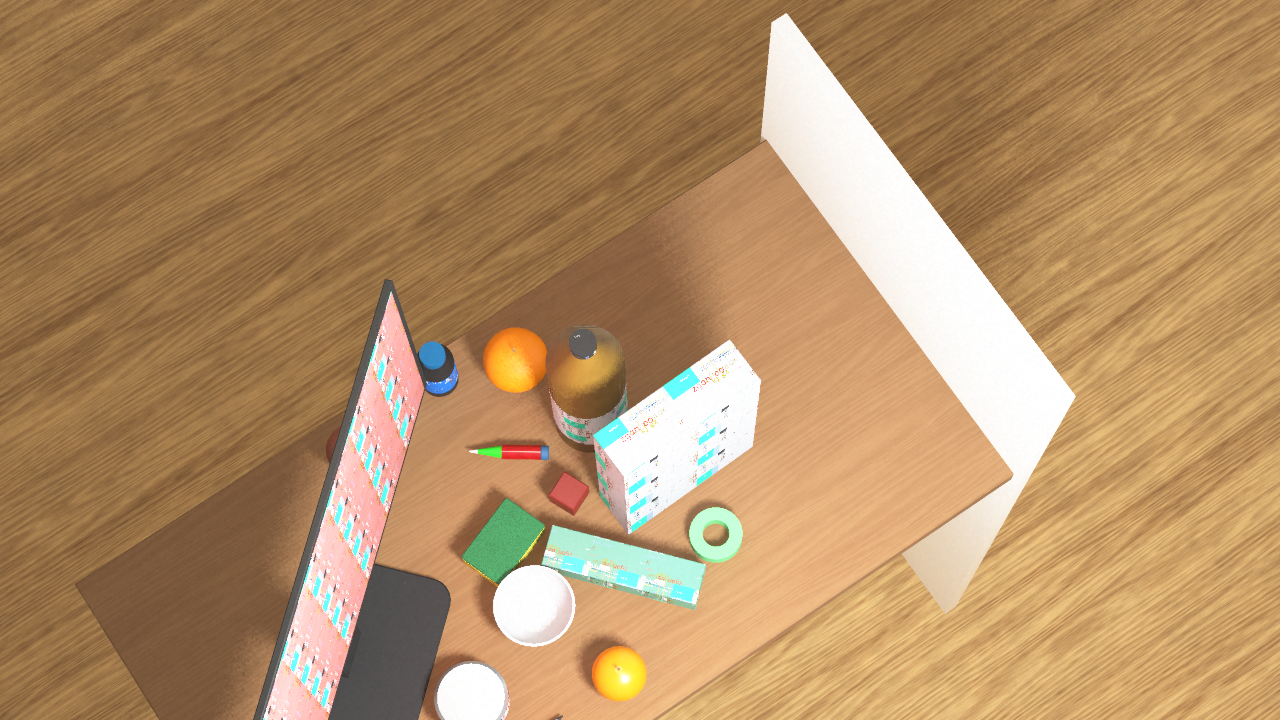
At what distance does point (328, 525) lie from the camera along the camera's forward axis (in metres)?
2.560

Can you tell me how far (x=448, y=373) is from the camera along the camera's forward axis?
2998 mm

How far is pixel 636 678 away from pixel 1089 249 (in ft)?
4.597

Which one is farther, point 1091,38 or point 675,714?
point 1091,38

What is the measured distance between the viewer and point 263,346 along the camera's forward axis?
3.975 m

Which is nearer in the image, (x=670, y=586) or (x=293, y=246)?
(x=670, y=586)

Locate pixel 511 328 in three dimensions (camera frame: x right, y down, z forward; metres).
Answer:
(-0.152, -0.037, 3.033)

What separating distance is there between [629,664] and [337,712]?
343mm

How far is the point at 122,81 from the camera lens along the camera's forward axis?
13.457ft

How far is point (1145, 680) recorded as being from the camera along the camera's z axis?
3.814m

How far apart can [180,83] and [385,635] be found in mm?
1426

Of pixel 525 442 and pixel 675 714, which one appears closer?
pixel 525 442

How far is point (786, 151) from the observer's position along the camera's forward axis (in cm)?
310.3

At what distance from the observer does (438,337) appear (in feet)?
13.044

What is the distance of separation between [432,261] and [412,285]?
50 millimetres

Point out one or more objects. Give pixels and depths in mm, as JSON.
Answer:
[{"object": "box", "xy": [624, 567], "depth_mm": 2968}]

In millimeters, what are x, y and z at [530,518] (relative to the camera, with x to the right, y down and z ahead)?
(-128, 185, 2993)

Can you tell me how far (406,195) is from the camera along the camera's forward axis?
4.042 m
